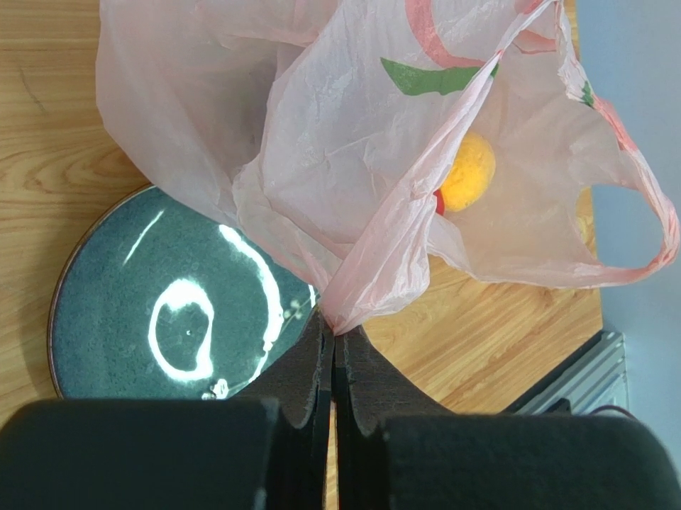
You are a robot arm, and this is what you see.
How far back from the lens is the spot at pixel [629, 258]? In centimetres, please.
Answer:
The depth at the spot at pixel [629, 258] is 71.7 centimetres.
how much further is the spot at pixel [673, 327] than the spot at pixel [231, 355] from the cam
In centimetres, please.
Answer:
Relative to the spot at pixel [231, 355], the spot at pixel [673, 327] is further back by 37.2 centimetres.
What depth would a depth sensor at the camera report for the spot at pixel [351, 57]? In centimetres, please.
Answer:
The spot at pixel [351, 57] is at a depth of 14.1 centimetres.
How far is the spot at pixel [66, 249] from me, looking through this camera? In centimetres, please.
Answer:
In camera coordinates, the spot at pixel [66, 249] has a depth of 28.5 centimetres.
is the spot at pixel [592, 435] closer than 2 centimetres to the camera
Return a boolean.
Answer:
false
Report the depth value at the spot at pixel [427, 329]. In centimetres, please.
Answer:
The depth of the spot at pixel [427, 329] is 49.3 centimetres.
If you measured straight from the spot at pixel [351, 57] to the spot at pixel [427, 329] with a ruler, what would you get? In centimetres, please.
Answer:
Between the spot at pixel [351, 57] and the spot at pixel [427, 329], the distance is 38.9 centimetres.
